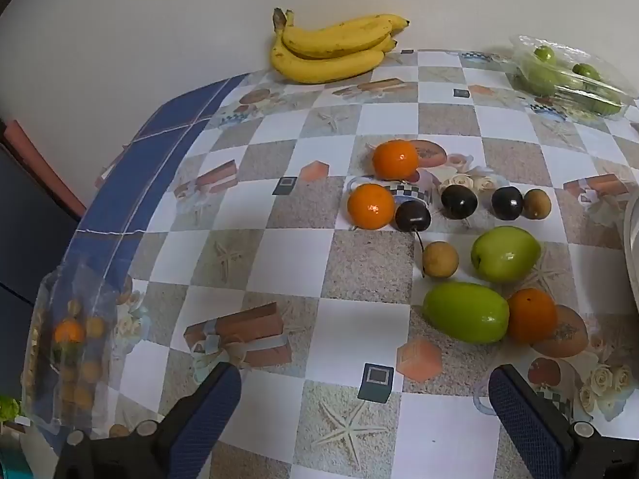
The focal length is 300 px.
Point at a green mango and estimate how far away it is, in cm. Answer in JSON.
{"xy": [471, 313], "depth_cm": 16.9}
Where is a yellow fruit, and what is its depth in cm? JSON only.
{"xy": [333, 41], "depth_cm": 32.0}
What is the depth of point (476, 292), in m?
0.17
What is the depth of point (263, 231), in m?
0.26
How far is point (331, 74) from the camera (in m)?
0.35
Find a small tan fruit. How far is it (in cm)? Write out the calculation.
Position in the image: (439, 258)
Edges: (422, 259), (458, 259)
Apparent size = 458 − 422 = 36 px
Physical size ≈ 2.5 cm
Depth = focal length × physical size / apparent size = 300 × 2.5 / 36 = 20.8 cm
